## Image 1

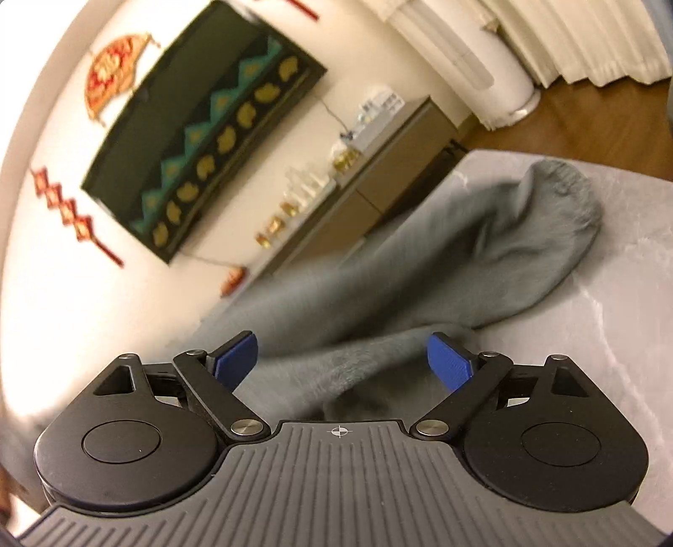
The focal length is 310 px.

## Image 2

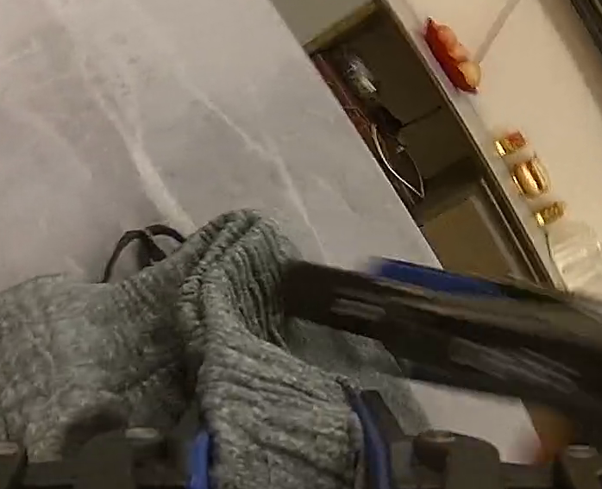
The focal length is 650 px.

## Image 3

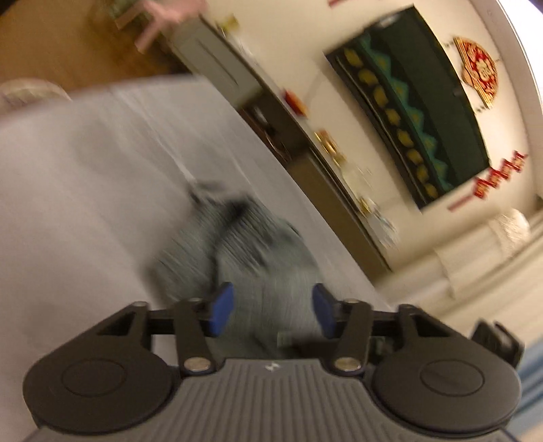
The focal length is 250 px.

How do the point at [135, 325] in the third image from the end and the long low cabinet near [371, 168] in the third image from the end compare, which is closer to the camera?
the long low cabinet near [371, 168] in the third image from the end
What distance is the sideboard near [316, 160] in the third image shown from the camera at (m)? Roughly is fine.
1.5 meters
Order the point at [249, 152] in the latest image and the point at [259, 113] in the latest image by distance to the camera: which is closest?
the point at [249, 152] in the latest image
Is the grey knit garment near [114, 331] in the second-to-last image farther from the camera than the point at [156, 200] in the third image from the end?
no
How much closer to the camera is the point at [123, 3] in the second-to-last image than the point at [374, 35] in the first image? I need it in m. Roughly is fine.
1.1 meters
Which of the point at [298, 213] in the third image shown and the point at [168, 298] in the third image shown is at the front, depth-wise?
the point at [168, 298] in the third image shown
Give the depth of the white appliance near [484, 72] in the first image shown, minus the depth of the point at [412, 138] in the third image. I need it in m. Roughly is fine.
-0.3 meters
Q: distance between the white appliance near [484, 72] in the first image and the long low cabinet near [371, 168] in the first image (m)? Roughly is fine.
0.8 meters
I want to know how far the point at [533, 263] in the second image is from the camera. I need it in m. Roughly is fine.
1.5 meters
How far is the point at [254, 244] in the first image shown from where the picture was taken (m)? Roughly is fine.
1.7 meters
